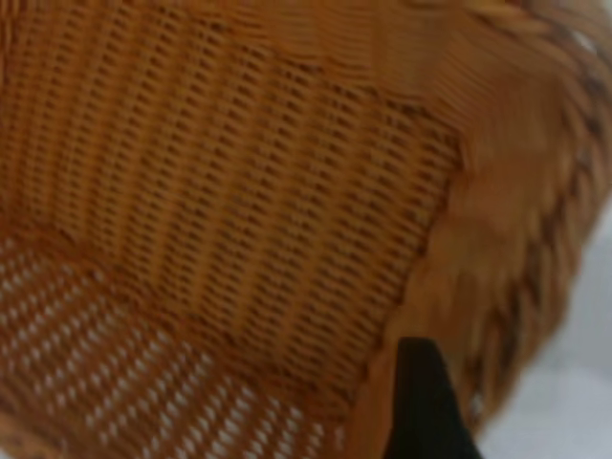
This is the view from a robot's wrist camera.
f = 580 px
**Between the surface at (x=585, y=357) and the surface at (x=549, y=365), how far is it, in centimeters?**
1.3 centimeters

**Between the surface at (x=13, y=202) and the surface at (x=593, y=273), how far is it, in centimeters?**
26.9 centimeters

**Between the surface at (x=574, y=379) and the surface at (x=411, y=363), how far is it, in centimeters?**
13.4 centimeters

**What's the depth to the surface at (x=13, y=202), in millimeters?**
301 millimeters

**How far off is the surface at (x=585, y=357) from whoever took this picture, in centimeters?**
21.2 centimeters

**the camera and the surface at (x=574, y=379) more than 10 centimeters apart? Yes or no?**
yes

